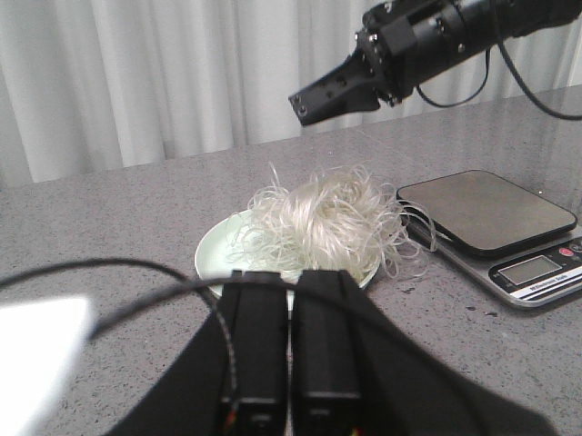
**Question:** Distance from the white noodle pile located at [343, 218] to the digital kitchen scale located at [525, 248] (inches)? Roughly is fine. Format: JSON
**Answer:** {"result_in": 7}

